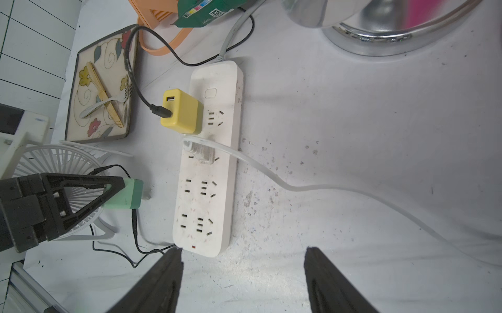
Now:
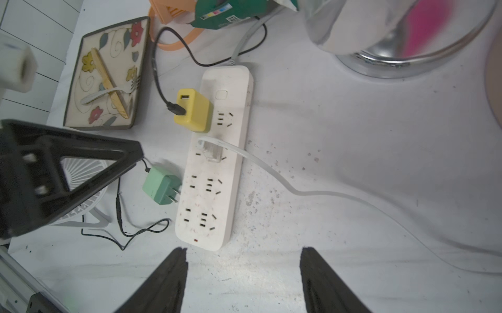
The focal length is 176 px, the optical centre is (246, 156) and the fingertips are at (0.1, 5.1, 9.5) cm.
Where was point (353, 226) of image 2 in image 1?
[360, 222]
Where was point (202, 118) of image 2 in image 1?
[191, 119]
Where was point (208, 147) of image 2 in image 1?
[197, 148]
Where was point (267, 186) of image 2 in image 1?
[264, 185]
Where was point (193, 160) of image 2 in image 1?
[187, 164]
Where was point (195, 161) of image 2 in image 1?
[189, 165]
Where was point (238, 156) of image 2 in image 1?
[231, 155]
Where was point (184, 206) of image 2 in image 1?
[180, 212]
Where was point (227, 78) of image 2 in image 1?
[216, 76]
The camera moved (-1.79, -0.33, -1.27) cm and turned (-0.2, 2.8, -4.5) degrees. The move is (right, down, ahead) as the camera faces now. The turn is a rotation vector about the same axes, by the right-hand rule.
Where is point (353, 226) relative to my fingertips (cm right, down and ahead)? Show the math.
Same point in image 1: (360, 222)
Lens distortion: small
With the camera's turn undone = (360, 222) rotated by (0.2, -2.8, 4.5) degrees = (343, 228)
Disparity in x = 343 − 353 = -10 px
Pixels from centre = 343 − 246 = 97 px
Depth = (focal length × move right − pixels from centre × move ahead) ÷ disparity = (176 × (-1.79) − 97 × (-1.27)) ÷ (-10) = (-315.04 − (-123.19)) ÷ (-10) = -191.85 ÷ (-10) = 19.2 cm
Right of the camera ≈ 11.7 cm
Down from the camera ≈ 7.2 cm
From the fingertips = (right, down, depth) − fingertips = (11.7, 7.2, 19.2) − (0.1, 5.1, 9.5) = (11.6, 2.1, 9.7) cm
Would closing now pinch that exact spot? no
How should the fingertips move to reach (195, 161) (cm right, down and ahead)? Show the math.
Same point in image 1: (189, 165)
Lens distortion: small
With the camera's turn undone = (189, 165) rotated by (0.2, -2.8, 4.5) degrees = (179, 160)
Disparity in x = 179 − 195 = -16 px
Pixels from centre = 179 − 246 = -67 px
Depth = (focal length × move right − pixels from centre × move ahead) ÷ disparity = (176 × (-1.79) − (-67) × (-1.27)) ÷ (-16) = (-315.04 − 85.09) ÷ (-16) = -400.13 ÷ (-16) = 25.0 cm
Right of the camera = (x − centre x) × depth ÷ focal length = (195 − 246) × 25.0 ÷ 176 = -7.2 cm
Down from the camera = (y − centre y) × depth ÷ focal length = (161 − 156) × 25.0 ÷ 176 = 0.7 cm
From the fingertips = (right, down, depth) − fingertips = (-7.2, 0.7, 25.0) − (0.1, 5.1, 9.5) = (-7.3, -4.4, 15.5) cm
Would closing now pinch that exact spot? no
